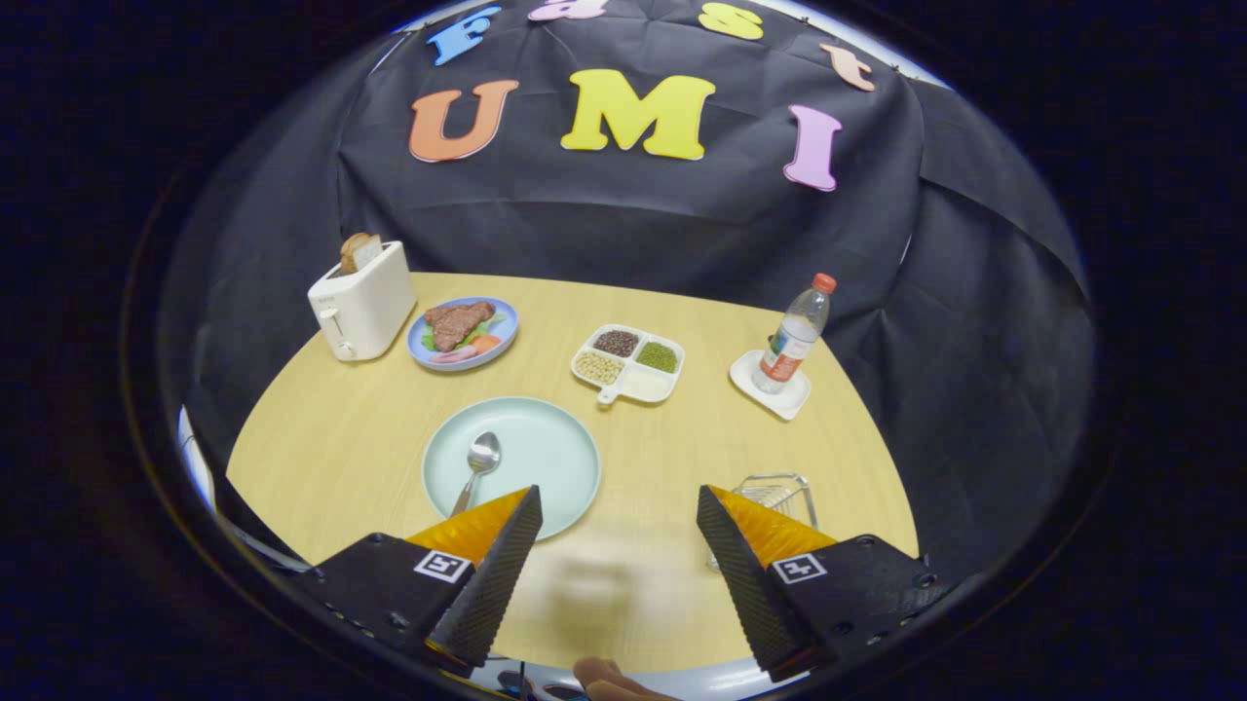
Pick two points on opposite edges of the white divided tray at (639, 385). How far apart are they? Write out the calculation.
True size ≈ 16.6 cm
Edges: (576, 352), (675, 384)
Size in the image = √((675 - 576)² + (384 - 352)²) = 104 px
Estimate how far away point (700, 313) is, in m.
0.683
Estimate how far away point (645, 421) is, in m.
0.424
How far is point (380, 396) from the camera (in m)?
0.372
